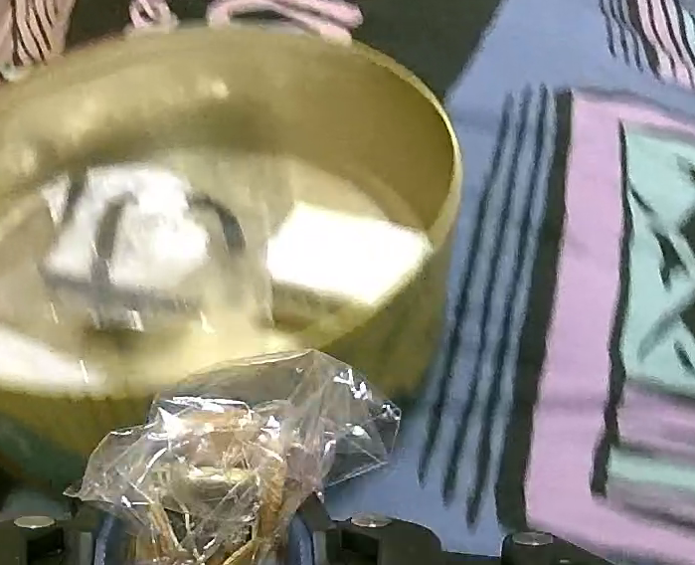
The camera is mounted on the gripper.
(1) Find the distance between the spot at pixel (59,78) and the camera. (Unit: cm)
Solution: 39.7
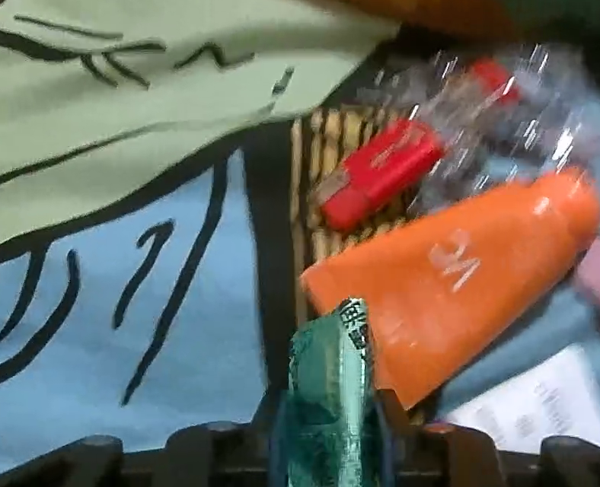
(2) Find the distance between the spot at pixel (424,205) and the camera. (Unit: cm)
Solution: 19.4
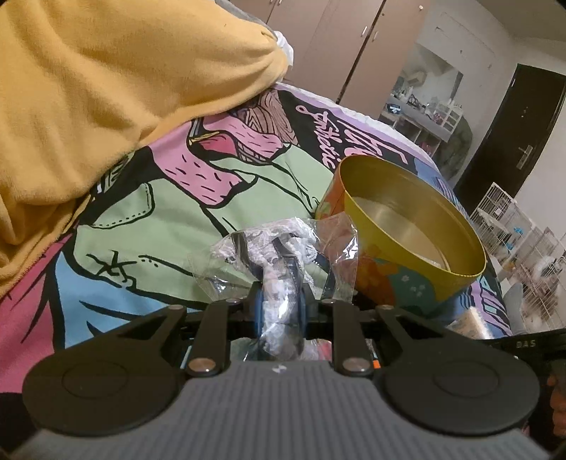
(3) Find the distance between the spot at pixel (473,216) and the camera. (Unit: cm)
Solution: 174.3
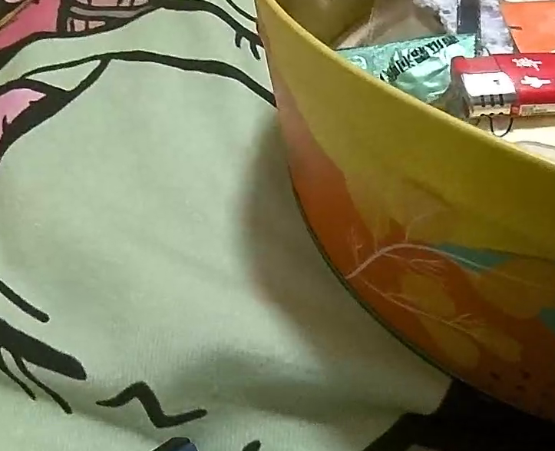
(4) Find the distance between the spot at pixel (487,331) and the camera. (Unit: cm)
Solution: 12.0
